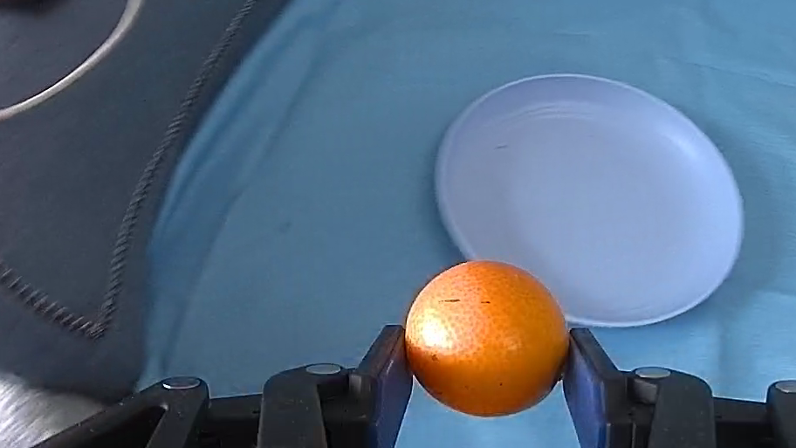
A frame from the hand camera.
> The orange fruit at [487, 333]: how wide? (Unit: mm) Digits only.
33
